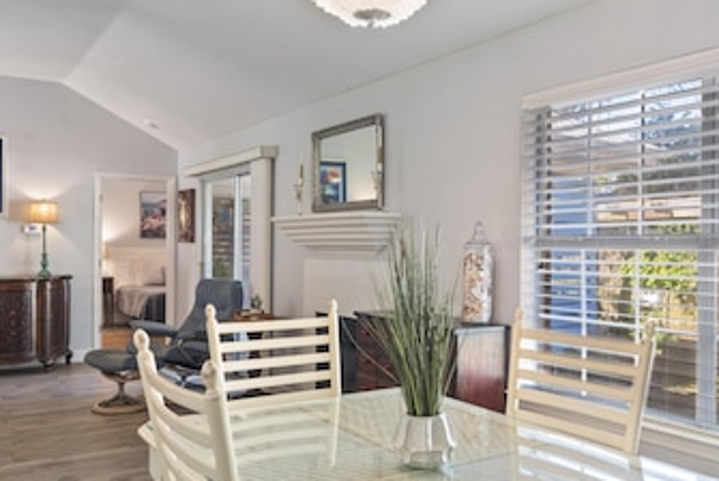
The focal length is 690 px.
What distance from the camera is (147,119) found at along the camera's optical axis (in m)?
6.97

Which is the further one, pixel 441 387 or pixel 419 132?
pixel 419 132

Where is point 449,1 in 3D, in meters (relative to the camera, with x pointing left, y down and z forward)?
(-0.43, -1.12, 3.20)

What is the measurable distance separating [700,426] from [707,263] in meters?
0.61

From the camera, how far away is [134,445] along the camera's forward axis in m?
4.18

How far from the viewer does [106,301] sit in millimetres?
9433

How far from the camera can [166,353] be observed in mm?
5081

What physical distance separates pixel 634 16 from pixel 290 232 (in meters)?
3.10

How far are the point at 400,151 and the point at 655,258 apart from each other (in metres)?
1.78

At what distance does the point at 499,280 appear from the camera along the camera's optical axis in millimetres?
3328

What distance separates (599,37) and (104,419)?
397cm

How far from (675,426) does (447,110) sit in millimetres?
1954

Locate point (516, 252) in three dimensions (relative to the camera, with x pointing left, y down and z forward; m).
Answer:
(-0.75, 0.06, 3.24)

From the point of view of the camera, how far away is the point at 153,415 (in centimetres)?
134

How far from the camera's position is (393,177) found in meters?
4.13

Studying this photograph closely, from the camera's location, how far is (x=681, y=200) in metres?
2.58

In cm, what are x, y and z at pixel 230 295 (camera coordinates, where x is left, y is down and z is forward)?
(100, 43, 542)

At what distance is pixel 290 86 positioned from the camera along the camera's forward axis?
488 centimetres

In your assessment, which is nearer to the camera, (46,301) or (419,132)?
(419,132)

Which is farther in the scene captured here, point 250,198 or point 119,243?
point 119,243

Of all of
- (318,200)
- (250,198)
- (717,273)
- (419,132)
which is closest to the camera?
(717,273)

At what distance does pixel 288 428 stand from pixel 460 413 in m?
0.55

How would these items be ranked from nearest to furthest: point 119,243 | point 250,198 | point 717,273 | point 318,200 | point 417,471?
1. point 417,471
2. point 717,273
3. point 318,200
4. point 250,198
5. point 119,243
